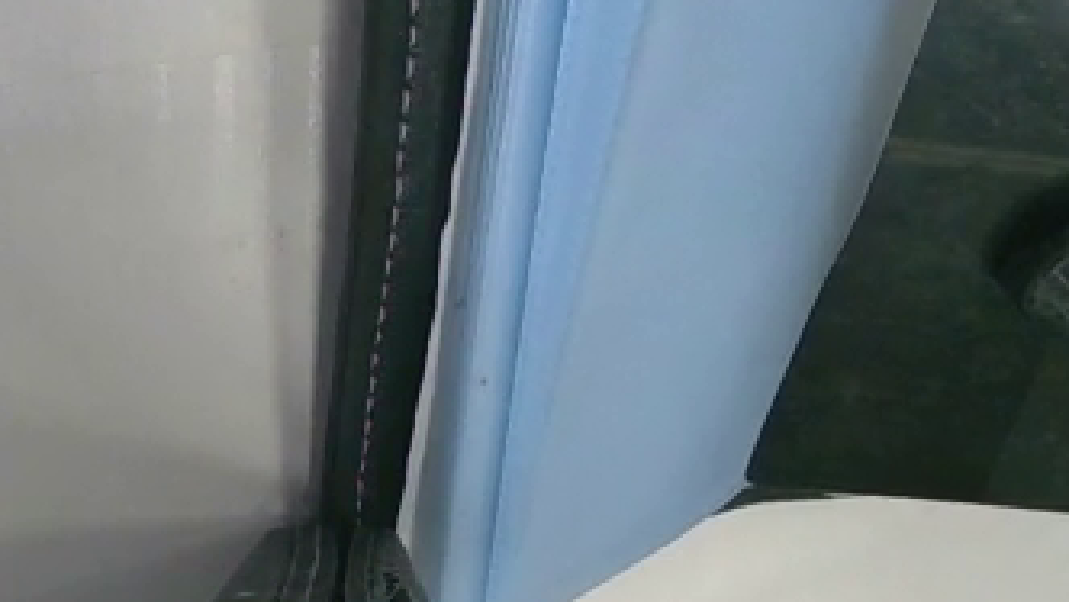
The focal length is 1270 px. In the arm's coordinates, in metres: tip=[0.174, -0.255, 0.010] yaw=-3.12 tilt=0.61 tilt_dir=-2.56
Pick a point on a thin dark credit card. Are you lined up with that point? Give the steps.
Thin dark credit card: pixel (1051, 169)
Where the gripper would land, going straight down: (339, 531)
Gap right in the image ≈ 0.089 m
Gap up in the image ≈ 0.036 m
Image right, in the arm's axes = (cos(yaw), sin(yaw)) = (cos(-3.12), sin(-3.12)) = (-1.000, -0.022)
Image up, in the arm's axes = (-sin(yaw), cos(yaw)) = (0.022, -1.000)
Move = gap right · image right + gap up · image up = 0.089 · (-1.000, -0.022) + 0.036 · (0.022, -1.000) = (-0.088, -0.038) m
Goal = tip + move = (0.174, -0.255) + (-0.088, -0.038) = (0.086, -0.293) m
Distance to move = √((-0.088)² + (-0.038)²) = 0.096 m
Lined up (within 0.02 m)? 0.096 ≥ 0.02, so no
